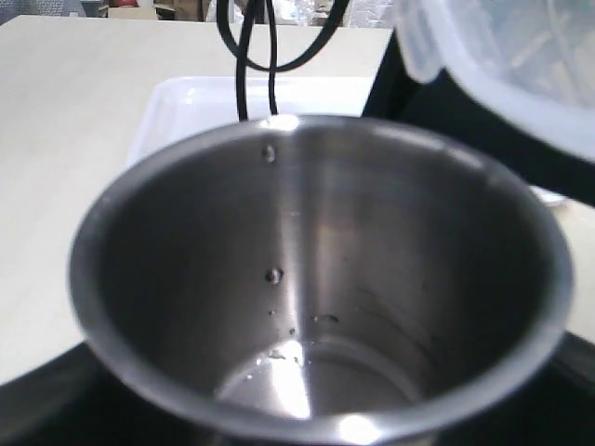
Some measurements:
Which is the far one, the surface at 69,150 or the surface at 205,79? Reply in plain English.
=> Comparing how far the surface at 69,150 and the surface at 205,79 are from the camera, the farther is the surface at 205,79.
Depth reading at the surface at 181,45? I need it in cm. Reply in plain English.
=> The surface at 181,45 has a depth from the camera of 50.3cm.
how about the surface at 64,335, is it farther than 11cm from the camera
Yes or no?
=> Yes.
How far from the camera would you say the surface at 97,135 is? I need it in cm. Reply in plain English.
=> The depth of the surface at 97,135 is 31.9cm.
Report the depth difference of the surface at 178,87 with respect to the surface at 37,196. I need it in cm. Reply in plain English.
=> The difference in camera distance, the surface at 178,87 minus the surface at 37,196, is 11.6cm.
Length of the straight line joining the surface at 37,196 and the surface at 181,45? I need it in cm. Reply in plain English.
=> The vector from the surface at 37,196 to the surface at 181,45 has a length of 30.0cm.
